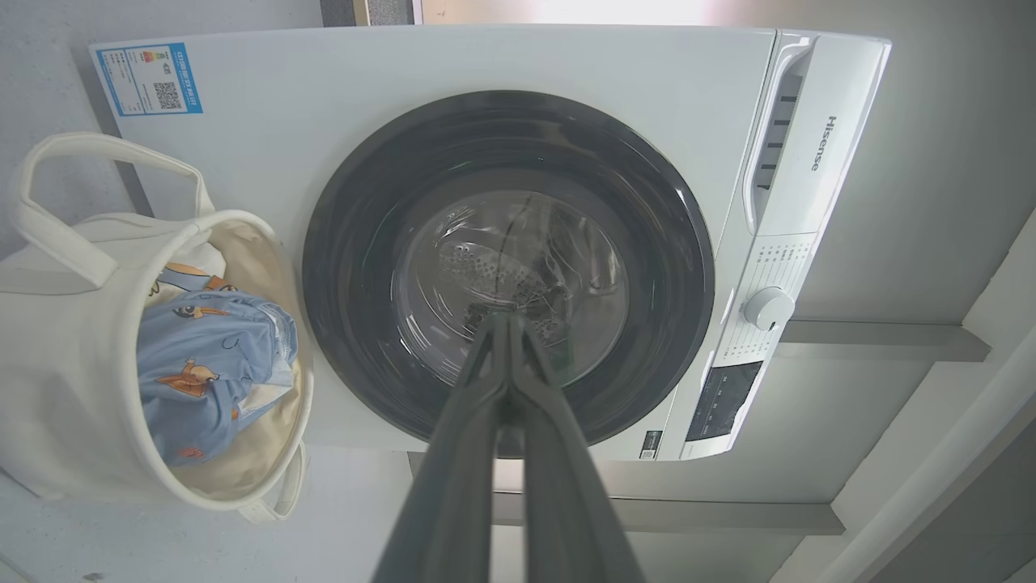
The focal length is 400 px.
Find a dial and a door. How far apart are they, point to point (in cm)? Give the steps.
Dial: at (768, 308), depth ≈ 49.0 cm
Door: at (647, 202), depth ≈ 42.5 cm
Difference across the image ≈ 21.0 cm
Depth difference = 49.0 − 42.5 = 6.5 cm
Distance = √(difference across the image² + depth difference²) = √(21.0² + 6.5²) = 22.0 cm
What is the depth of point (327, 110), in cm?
41.7
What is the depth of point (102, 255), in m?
0.292
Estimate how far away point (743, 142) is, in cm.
39.6
